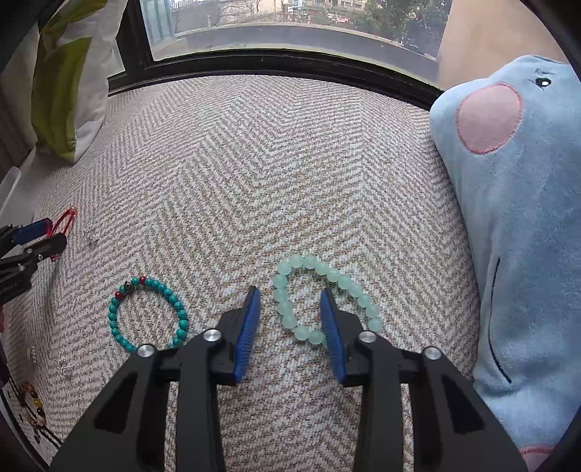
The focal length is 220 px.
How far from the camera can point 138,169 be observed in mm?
178

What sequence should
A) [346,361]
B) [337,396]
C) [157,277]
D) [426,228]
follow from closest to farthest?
[346,361] → [337,396] → [157,277] → [426,228]

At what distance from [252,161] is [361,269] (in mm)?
122

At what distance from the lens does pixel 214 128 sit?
20.2 cm

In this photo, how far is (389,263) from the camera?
0.455 ft

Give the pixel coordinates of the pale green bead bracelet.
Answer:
(320,298)

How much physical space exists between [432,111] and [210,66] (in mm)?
358

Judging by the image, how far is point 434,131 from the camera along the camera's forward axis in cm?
17.6

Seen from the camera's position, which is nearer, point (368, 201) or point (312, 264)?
point (312, 264)

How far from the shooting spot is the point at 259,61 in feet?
0.894

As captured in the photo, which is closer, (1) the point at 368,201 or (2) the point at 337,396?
(2) the point at 337,396

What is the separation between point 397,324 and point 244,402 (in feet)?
0.337

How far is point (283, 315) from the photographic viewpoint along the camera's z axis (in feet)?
0.398

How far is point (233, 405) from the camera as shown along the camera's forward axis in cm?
9.8

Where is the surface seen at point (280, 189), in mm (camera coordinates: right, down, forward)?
(-6, -39, 164)

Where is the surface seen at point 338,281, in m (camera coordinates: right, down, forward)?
(0.030, 0.024, 0.131)

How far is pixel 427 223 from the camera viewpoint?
15.4cm

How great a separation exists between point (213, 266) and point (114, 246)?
0.309 feet
